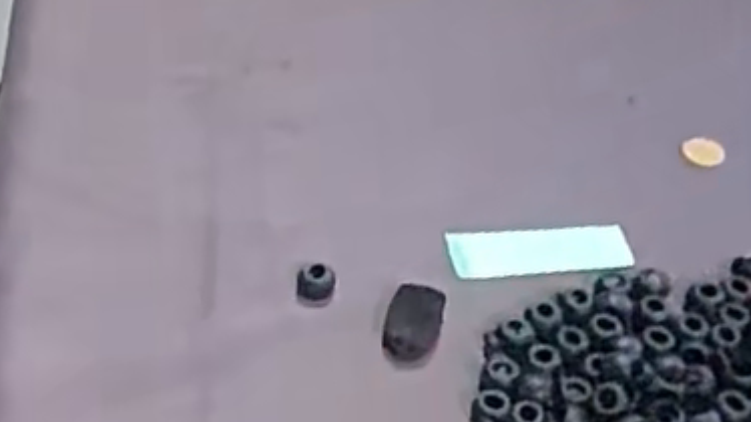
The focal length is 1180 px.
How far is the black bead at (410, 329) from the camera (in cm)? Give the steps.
Edges: (411, 283), (411, 365)
Physical size ~ 3.3 cm
Size in the image = 365 - 283 = 82 px
Distance from the camera = focal length * physical size / size in the image = 1180 * 3.3 / 82 = 47.5 cm
